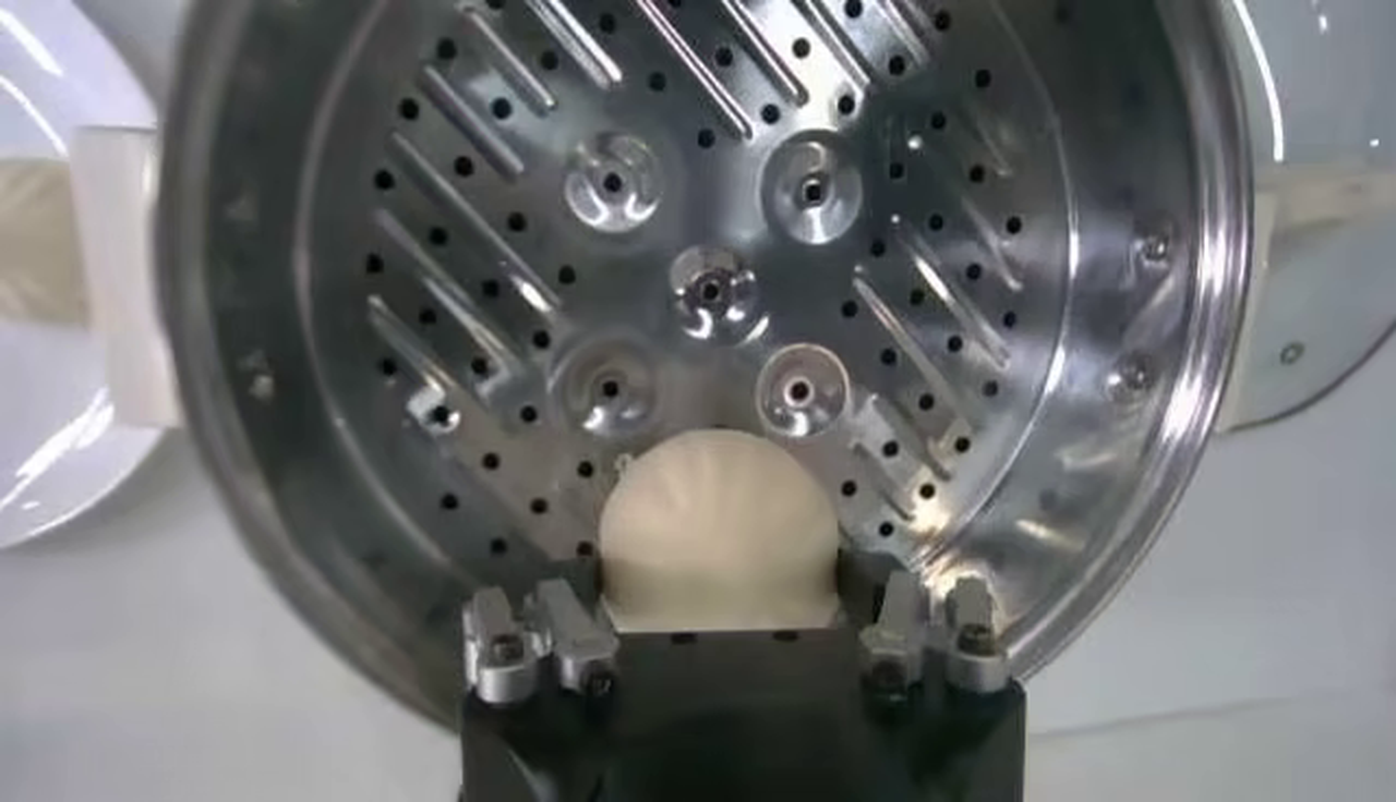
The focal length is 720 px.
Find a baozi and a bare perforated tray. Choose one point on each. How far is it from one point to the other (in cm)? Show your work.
Baozi: pixel (718, 530), depth ≈ 22.7 cm
Bare perforated tray: pixel (439, 262), depth ≈ 25.2 cm
Gap in the image plane ≈ 13.3 cm
Depth gap = 25.2 - 22.7 = 2.5 cm
Distance = √(gap in the image plane² + depth gap²) = √(13.3² + 2.5²) = 13.5 cm
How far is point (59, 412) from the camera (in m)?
0.369
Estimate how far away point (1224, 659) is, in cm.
53.0
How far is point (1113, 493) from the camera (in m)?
0.235
